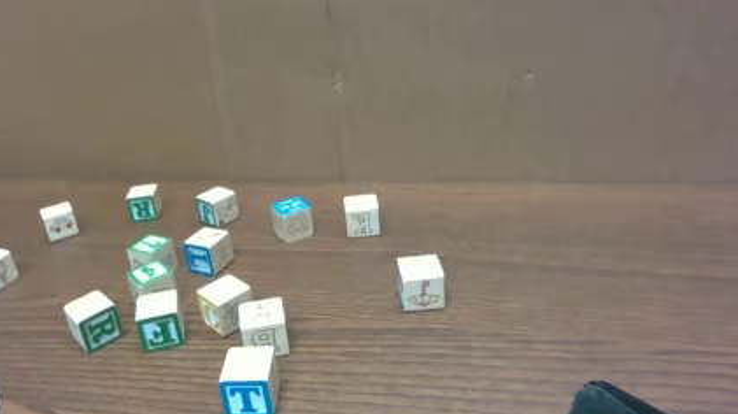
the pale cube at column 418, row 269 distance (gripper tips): 328mm
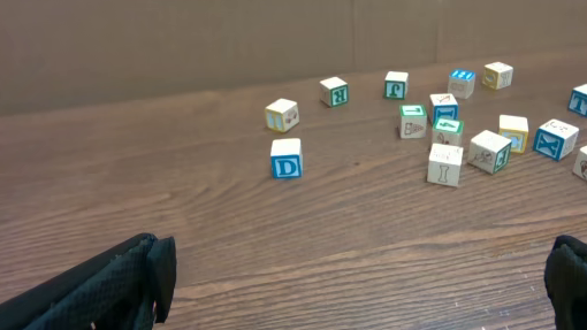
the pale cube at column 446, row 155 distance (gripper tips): 292mm
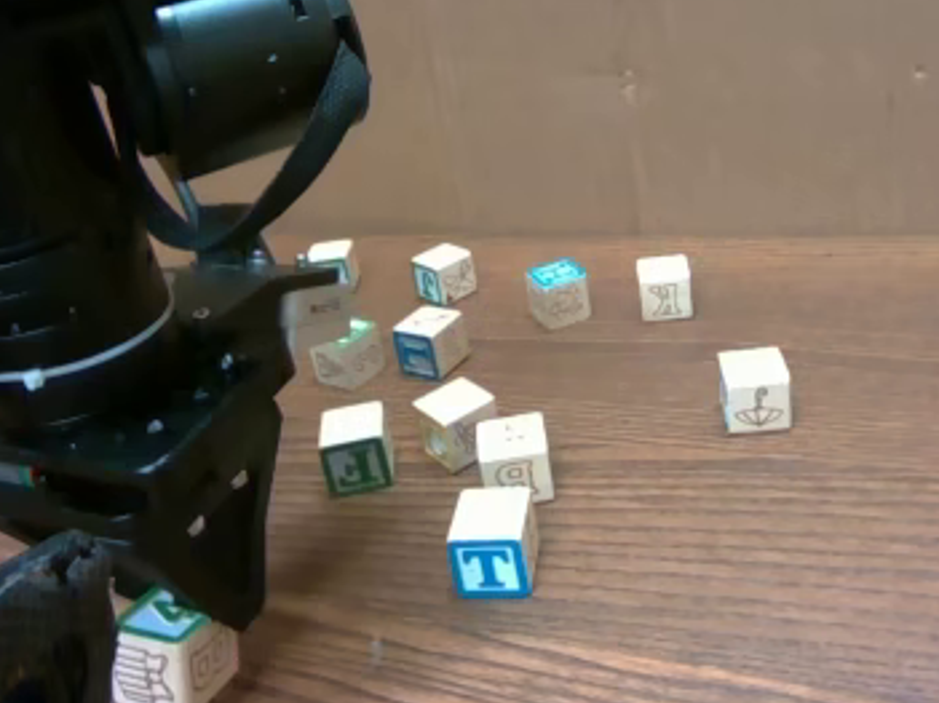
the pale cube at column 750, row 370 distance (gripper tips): 328mm
